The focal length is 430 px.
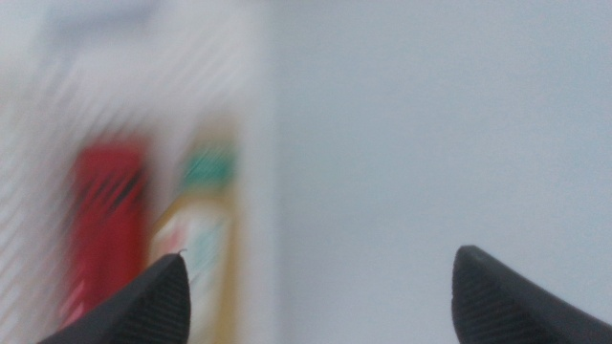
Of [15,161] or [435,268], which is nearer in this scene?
[15,161]

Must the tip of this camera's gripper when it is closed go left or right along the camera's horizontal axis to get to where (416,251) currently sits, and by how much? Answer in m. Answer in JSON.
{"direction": "right", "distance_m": 0.083}

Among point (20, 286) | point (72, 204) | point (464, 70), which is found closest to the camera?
point (20, 286)

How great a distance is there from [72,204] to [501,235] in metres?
0.315

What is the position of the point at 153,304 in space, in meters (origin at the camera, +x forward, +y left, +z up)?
(0.094, 0.033, -0.029)

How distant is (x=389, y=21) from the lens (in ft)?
1.240

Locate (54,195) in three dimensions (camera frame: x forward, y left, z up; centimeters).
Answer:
(28.8, 16.6, -1.6)

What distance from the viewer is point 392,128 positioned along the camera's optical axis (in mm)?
363

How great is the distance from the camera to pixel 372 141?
1.188 ft

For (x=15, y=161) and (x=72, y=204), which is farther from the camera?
(x=72, y=204)

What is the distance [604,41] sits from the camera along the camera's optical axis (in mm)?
358

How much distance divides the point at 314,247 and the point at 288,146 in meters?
0.087

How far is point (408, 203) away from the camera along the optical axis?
0.351 meters

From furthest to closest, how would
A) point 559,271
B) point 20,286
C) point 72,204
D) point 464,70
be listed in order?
1. point 464,70
2. point 559,271
3. point 72,204
4. point 20,286

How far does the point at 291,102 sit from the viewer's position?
0.374 meters

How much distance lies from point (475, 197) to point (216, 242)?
0.205 meters

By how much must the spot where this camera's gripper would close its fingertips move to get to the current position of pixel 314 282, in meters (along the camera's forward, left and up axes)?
(0.226, -0.002, -0.057)

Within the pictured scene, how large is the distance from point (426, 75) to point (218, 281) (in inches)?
9.27

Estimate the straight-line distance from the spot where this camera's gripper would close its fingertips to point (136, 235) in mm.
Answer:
210

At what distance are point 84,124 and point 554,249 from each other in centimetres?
36.7

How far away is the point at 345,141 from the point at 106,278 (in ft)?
0.673

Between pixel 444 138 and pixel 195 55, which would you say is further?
pixel 444 138

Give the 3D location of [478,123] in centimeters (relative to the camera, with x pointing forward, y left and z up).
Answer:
(35.6, -14.1, 3.9)

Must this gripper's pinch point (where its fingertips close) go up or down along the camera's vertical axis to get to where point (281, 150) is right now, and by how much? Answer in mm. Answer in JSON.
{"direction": "up", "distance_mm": 49}

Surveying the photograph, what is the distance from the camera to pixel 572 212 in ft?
1.108

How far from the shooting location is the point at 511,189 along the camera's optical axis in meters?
0.345

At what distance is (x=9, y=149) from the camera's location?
0.833 feet
